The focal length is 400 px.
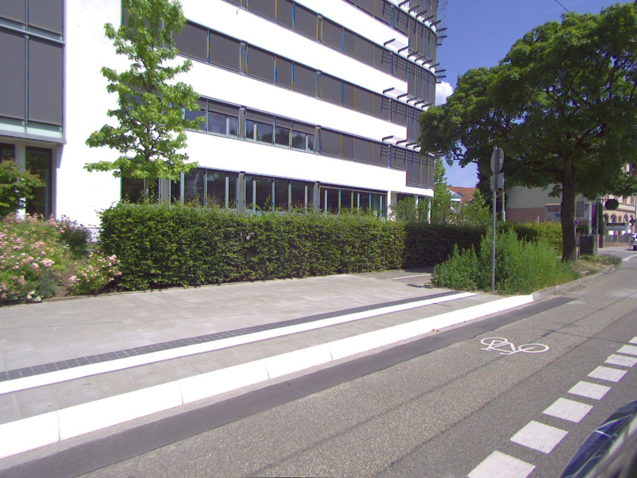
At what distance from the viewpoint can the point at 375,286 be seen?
32.9ft

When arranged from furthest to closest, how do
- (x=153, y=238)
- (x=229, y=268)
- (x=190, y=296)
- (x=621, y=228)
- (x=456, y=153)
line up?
(x=621, y=228) > (x=456, y=153) > (x=229, y=268) > (x=153, y=238) > (x=190, y=296)

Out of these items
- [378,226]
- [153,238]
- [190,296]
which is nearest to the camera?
[190,296]

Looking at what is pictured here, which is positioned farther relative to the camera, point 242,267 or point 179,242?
point 242,267

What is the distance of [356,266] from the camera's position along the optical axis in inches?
511

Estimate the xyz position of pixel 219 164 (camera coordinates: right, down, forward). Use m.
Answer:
(-4.66, -3.34, 18.21)

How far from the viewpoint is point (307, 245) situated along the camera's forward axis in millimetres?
11364

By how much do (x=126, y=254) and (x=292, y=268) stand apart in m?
4.55

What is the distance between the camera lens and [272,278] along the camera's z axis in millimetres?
10636

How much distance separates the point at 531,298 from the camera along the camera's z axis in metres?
9.67

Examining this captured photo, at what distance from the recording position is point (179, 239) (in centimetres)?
869

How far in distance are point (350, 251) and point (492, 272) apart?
4.30 metres

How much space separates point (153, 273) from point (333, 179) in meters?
16.2

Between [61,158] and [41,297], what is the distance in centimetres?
895

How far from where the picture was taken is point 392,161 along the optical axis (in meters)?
27.6

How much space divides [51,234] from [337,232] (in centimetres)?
775

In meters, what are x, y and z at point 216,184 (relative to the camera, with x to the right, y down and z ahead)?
(-6.25, -3.20, 23.77)

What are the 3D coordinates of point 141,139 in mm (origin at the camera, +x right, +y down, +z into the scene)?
(-4470, -2427, 9689)

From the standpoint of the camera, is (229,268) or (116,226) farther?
(229,268)

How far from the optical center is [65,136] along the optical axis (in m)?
13.7

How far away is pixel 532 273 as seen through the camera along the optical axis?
10497 millimetres

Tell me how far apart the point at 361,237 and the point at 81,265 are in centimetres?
823

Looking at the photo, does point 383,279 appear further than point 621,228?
No
